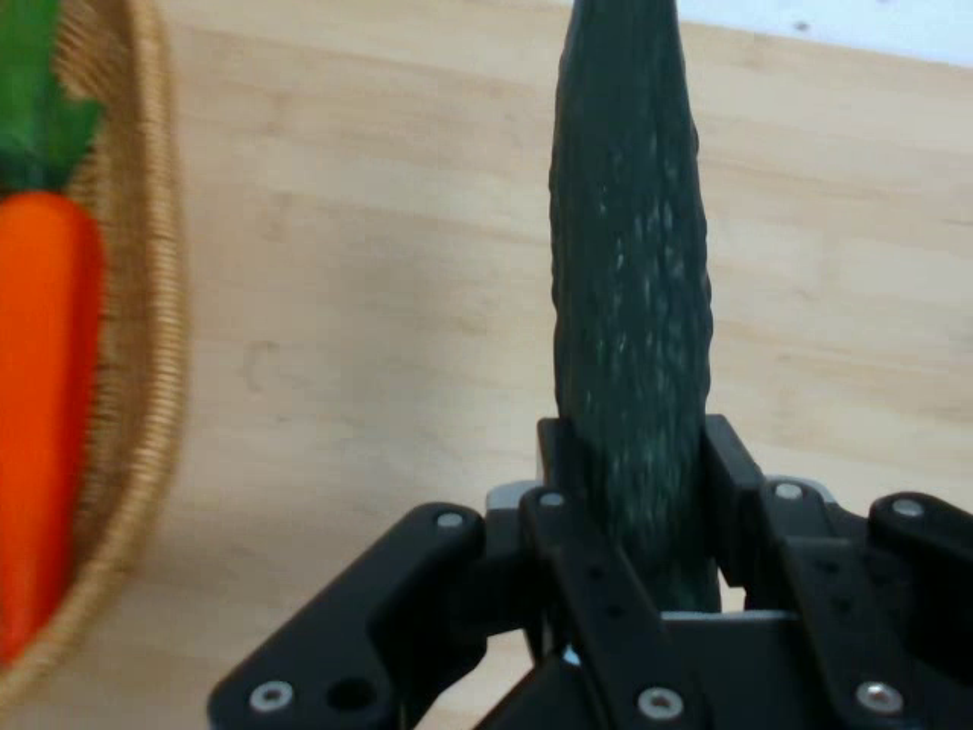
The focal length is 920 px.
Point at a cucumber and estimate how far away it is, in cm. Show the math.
Location: (633, 333)
Edges: (557, 308), (709, 303)
Size in the image = √((709 - 557)² + (308 - 303)²) = 152 px
Actual size ≈ 3.0 cm
Distance = focal length · actual size / size in the image = 920 · 3.0 / 152 = 18.2 cm
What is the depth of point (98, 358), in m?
0.36
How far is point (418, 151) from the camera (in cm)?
40.3
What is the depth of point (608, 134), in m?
0.18
